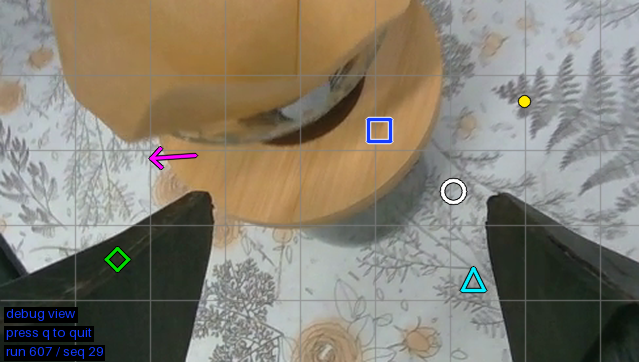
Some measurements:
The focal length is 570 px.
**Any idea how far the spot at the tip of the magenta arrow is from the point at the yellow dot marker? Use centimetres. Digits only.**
25.3

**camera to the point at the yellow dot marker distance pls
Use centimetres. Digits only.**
34.6

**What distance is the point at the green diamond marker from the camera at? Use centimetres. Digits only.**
10.0

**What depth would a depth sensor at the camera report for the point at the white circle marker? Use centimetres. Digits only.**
34.1

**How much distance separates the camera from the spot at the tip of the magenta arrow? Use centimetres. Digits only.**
39.9

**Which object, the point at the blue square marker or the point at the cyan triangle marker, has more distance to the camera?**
point at the cyan triangle marker

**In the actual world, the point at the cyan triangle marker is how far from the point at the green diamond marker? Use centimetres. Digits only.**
25.9

